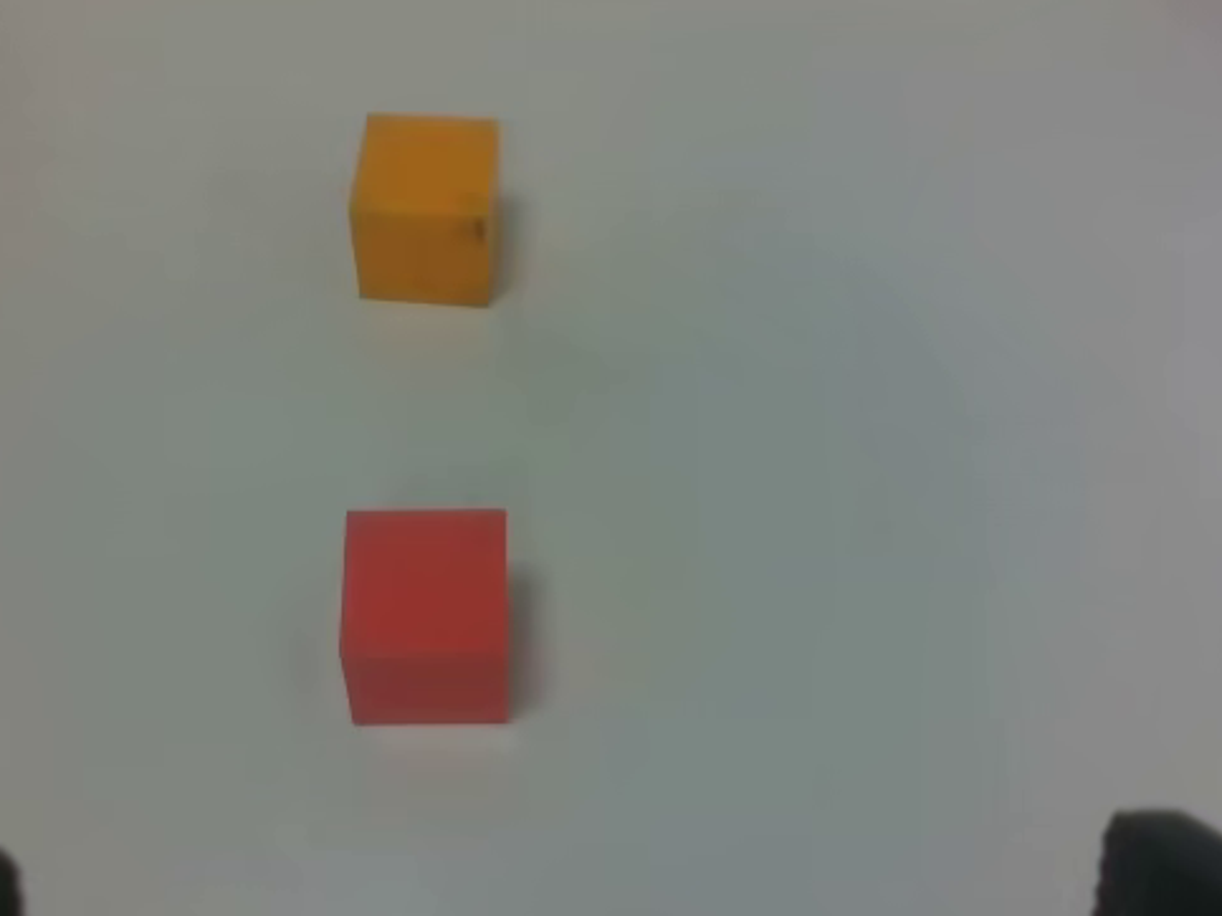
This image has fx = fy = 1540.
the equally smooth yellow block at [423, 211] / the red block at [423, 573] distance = 0.125m.
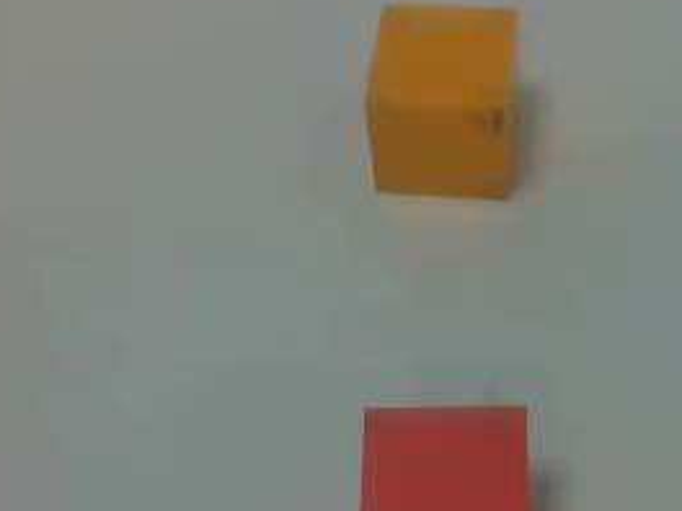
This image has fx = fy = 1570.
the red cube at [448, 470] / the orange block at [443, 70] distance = 0.137m.
